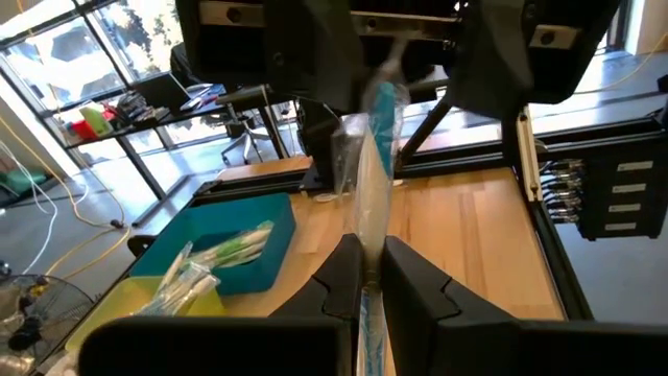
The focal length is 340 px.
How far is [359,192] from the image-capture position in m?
0.090

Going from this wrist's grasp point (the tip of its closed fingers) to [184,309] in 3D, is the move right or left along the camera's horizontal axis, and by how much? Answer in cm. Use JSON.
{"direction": "left", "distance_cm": 21.7}

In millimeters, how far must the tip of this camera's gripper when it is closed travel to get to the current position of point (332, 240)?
482

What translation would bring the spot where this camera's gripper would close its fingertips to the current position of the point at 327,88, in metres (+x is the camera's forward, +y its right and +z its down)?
(0.004, -0.013, -0.054)

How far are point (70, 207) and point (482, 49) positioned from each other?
4.450 m

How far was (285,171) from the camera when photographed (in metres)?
0.833

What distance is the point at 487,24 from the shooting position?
0.372 ft

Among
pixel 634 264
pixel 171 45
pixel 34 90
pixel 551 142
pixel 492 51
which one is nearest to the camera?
pixel 492 51

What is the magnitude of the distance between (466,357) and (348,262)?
0.130ft

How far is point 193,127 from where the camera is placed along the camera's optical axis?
3.894 metres

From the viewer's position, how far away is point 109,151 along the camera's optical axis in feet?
12.832

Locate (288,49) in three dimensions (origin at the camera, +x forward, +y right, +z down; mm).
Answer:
(144, -21, -60)

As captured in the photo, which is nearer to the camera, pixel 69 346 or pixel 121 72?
pixel 69 346

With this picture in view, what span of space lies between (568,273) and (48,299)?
2.042 m

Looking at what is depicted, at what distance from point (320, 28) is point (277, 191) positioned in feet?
2.233

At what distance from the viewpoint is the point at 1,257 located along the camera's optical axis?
9.768 ft

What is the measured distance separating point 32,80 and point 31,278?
3.243 metres

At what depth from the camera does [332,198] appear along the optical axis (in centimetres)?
69.3

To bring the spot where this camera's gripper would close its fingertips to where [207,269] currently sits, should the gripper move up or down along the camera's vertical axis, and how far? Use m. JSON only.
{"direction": "down", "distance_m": 0.090}

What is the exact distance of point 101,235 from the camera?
2784 mm

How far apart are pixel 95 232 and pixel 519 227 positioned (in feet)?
10.939

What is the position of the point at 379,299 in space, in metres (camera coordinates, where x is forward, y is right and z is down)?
(0.095, 0.012, 0.030)

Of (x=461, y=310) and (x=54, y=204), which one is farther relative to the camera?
(x=54, y=204)

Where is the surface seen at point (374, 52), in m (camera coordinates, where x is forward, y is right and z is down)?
(0.162, 0.018, -0.067)

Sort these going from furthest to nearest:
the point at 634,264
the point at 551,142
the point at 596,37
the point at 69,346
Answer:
1. the point at 634,264
2. the point at 551,142
3. the point at 69,346
4. the point at 596,37

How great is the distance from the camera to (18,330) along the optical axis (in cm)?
142.7
